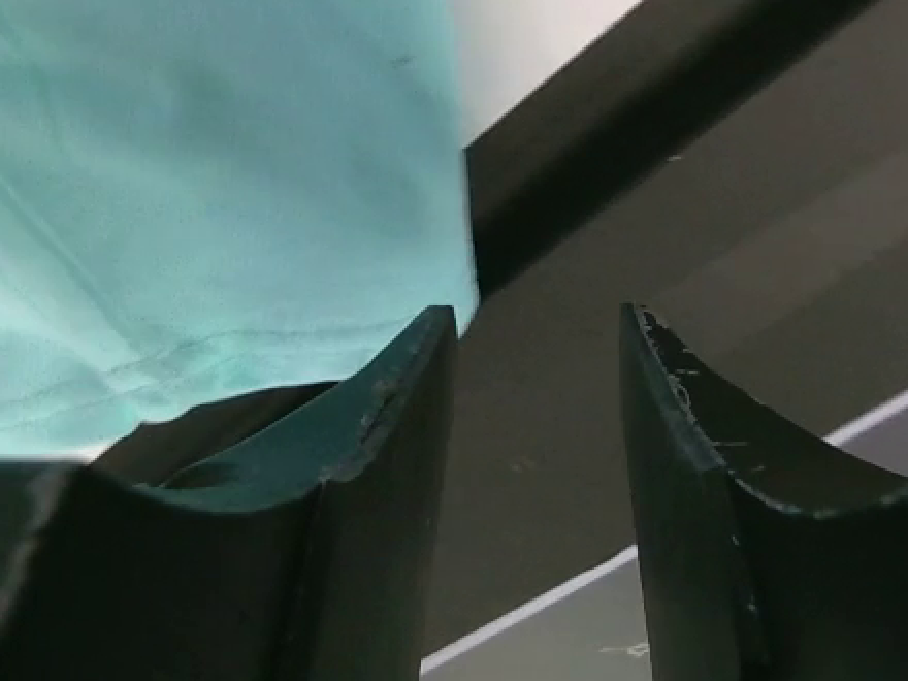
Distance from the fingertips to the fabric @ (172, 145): 3.2 inches.
